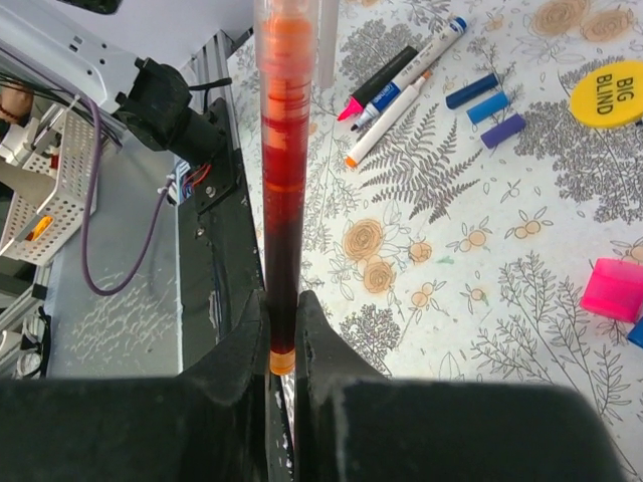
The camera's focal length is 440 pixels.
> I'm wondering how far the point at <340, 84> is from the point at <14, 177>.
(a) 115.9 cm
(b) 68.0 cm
(b)
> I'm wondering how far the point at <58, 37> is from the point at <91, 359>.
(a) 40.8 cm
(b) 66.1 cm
(a)
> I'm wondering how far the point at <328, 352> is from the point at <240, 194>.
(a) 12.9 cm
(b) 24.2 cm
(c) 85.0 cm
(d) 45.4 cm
(d)
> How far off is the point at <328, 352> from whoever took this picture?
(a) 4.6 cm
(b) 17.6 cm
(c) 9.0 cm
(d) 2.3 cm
(c)
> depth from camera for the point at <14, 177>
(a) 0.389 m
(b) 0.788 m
(b)
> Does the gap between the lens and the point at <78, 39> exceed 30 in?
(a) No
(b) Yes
(a)
